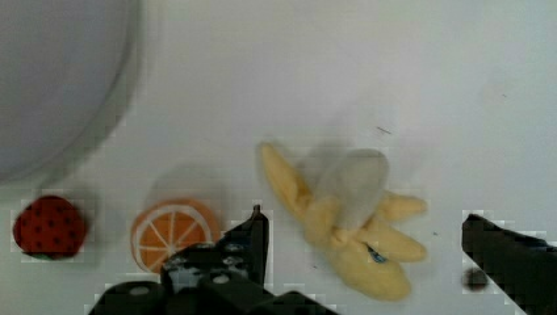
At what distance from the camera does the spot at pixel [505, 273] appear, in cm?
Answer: 13.6 cm
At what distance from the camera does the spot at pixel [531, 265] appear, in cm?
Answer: 12.4 cm
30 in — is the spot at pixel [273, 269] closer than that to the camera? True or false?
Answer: True
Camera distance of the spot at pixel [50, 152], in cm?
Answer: 27.5 cm
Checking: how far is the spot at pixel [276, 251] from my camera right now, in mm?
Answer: 263 mm
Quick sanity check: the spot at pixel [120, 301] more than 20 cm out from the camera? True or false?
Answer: False
